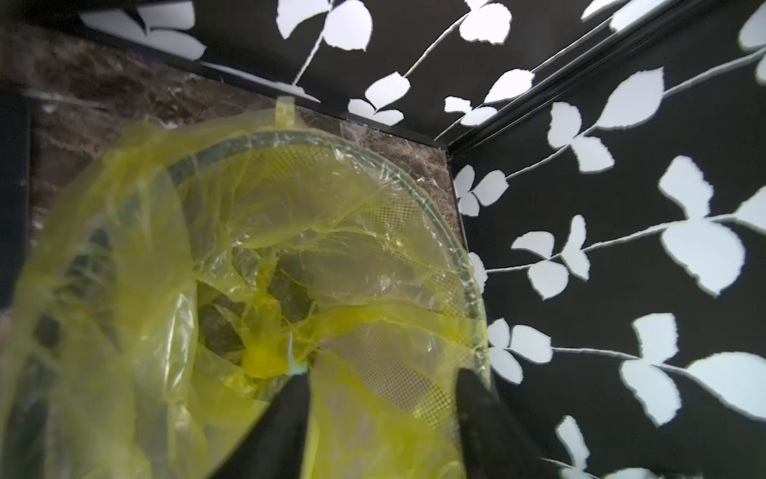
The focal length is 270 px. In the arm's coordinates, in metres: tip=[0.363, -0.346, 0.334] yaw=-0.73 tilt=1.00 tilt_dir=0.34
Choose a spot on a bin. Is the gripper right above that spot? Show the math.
Bin: pixel (290, 163)
Going straight down, the gripper lands at: (231, 356)
Error right in the image ~ -0.020 m, ignoring height (the point only appears right of the landing spot because of the viewpoint)
Error up in the image ~ 0.117 m
Image right, in the arm's axes = (cos(yaw), sin(yaw)) = (cos(-0.73), sin(-0.73)) = (0.745, -0.667)
Image up, in the arm's axes = (-sin(yaw), cos(yaw)) = (0.667, 0.745)
Move = error right * image right + error up * image up = -0.020 * (0.745, -0.667) + 0.117 * (0.667, 0.745) = (0.063, 0.101) m
Goal = tip + move = (0.363, -0.346) + (0.063, 0.101) = (0.426, -0.245) m
Distance to move = sqrt(0.063**2 + 0.101**2) = 0.119 m
Lined up (within 0.02 m)? 0.119 >= 0.02, so no
